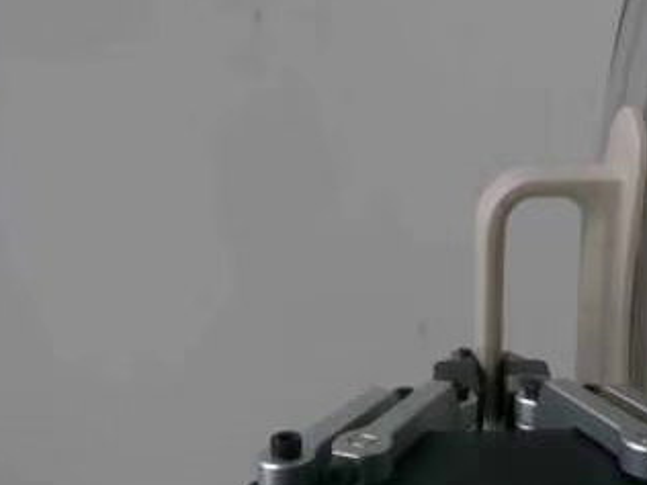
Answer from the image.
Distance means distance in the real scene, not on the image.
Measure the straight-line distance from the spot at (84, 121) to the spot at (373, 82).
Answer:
Approx. 225 mm.
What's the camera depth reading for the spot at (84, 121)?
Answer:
Approx. 553 mm.
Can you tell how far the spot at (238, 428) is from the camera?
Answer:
Approx. 577 mm.
